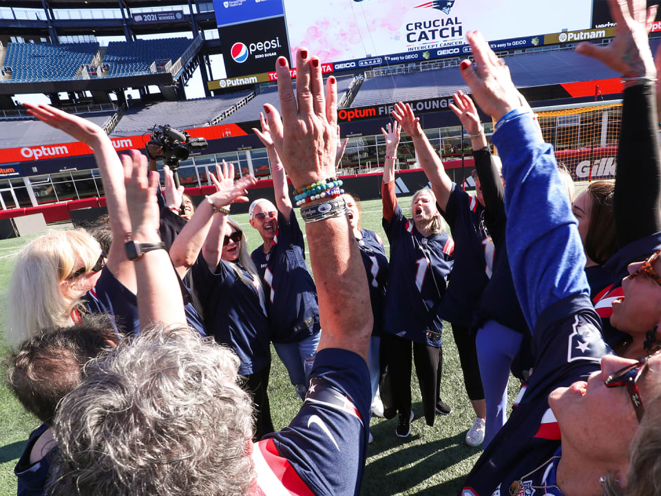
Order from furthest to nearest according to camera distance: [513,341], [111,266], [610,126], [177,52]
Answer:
[177,52] > [610,126] > [513,341] > [111,266]

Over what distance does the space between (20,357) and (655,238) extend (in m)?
2.32

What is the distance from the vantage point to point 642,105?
1.13m

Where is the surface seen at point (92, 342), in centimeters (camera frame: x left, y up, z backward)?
(82, -33, -141)

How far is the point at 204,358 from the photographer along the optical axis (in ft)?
3.02

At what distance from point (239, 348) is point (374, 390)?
1.18m

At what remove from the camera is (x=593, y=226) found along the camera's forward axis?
1.91m

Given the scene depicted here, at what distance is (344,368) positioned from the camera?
110 cm

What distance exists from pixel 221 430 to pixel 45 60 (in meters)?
42.3

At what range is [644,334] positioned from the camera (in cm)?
118

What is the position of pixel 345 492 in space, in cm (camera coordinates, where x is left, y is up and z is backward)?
(-4, -62, -96)

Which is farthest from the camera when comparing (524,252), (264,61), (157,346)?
(264,61)

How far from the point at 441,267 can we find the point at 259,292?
1.46m

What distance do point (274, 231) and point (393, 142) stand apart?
1288mm

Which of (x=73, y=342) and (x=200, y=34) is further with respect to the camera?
(x=200, y=34)

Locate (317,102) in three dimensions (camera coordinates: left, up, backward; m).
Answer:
(0.03, 0.40, -1.06)

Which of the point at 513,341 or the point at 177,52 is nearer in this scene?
the point at 513,341

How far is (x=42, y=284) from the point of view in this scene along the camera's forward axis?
1.98m

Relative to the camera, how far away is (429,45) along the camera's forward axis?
24.8m

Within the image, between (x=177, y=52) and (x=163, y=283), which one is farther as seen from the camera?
(x=177, y=52)

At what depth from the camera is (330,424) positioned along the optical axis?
3.26 feet

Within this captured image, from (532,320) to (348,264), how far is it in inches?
25.2

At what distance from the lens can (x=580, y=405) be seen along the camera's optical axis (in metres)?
0.77
